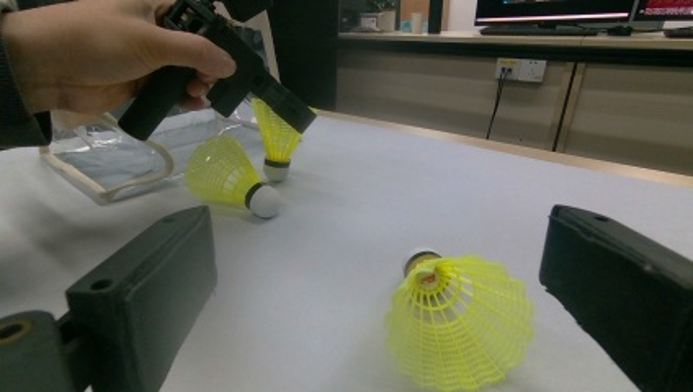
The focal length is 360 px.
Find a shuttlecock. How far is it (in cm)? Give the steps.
Pixel: (223, 177)
Edges: (227, 203), (244, 150)
Size in the image = √((244 − 227)² + (203 − 150)²) = 56 px
Physical size ≈ 5.0 cm
Depth = focal length × physical size / size in the image = 360 × 5.0 / 56 = 32.1 cm
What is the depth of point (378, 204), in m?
0.32
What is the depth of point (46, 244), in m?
0.27
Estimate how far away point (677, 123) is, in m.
1.13
